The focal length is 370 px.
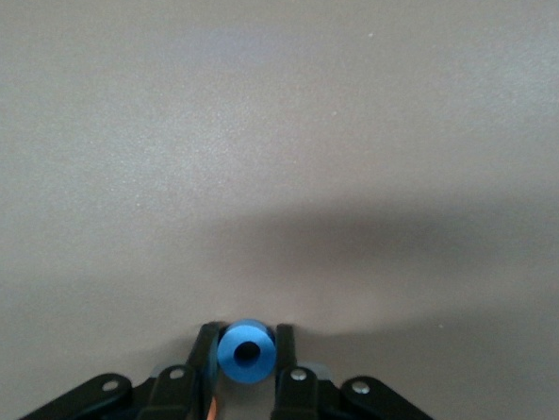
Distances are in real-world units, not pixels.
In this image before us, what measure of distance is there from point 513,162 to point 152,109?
153 millimetres

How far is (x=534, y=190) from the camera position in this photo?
0.498ft

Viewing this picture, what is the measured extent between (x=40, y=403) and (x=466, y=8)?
0.25m

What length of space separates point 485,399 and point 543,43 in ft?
0.49

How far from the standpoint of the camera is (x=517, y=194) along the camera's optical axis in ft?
0.50

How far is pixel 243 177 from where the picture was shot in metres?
0.16

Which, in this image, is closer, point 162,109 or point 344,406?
point 344,406

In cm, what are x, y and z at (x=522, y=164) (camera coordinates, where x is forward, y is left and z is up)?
(15.1, -10.0, 1.9)

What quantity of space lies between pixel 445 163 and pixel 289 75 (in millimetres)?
75

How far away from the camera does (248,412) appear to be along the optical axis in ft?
0.53

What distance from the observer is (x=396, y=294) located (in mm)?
156

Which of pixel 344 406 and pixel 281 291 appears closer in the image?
pixel 344 406

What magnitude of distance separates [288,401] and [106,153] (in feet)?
0.41

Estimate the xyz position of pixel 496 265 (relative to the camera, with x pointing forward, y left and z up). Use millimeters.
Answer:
(154, -91, -23)

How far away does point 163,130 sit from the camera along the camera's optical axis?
0.513ft

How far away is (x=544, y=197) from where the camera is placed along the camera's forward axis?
0.15m

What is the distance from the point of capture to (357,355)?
6.21 inches

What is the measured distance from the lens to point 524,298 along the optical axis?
154 mm

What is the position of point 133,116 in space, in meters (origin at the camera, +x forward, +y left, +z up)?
(0.157, 0.063, 0.040)

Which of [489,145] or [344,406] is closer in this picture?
[344,406]

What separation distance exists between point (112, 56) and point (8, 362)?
0.15m
